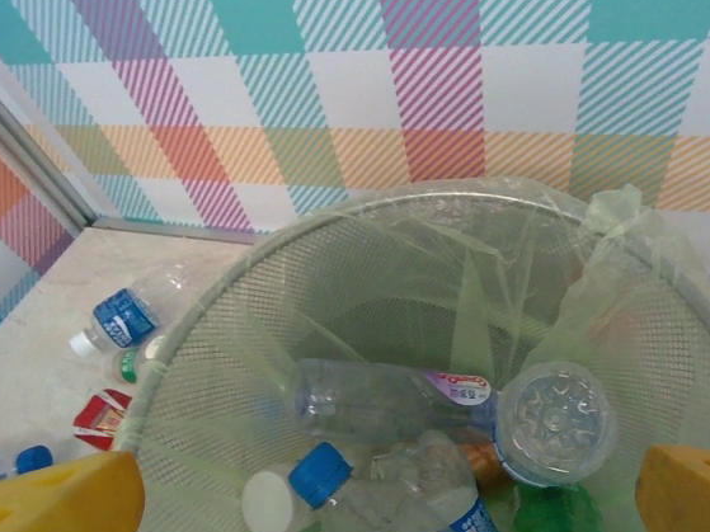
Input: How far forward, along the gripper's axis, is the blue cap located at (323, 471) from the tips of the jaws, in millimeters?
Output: 126 mm
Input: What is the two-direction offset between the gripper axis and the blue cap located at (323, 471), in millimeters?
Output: left: 32 mm, down: 131 mm
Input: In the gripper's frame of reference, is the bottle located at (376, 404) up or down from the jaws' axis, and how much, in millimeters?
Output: down: 139 mm
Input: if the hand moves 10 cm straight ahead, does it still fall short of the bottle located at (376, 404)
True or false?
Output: true
